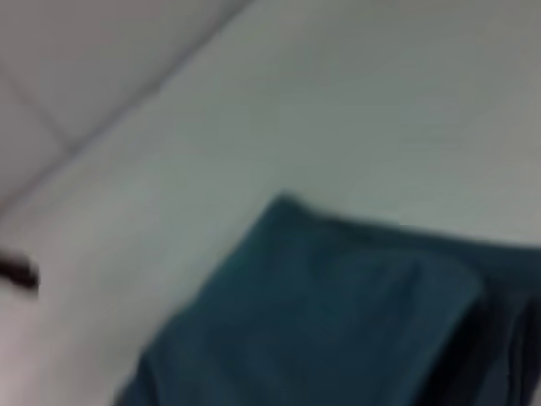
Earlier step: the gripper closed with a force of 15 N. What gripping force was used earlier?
15 N
Estimate the real-world distance between the point at <354, 341> and pixel <309, 269>. (in millimetres)
92 millimetres
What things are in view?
Dark teal cloth, pale surface, small dark object
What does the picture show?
A blurry close view of dark teal fabric lying on a pale surface, with a small dark object at the left edge.
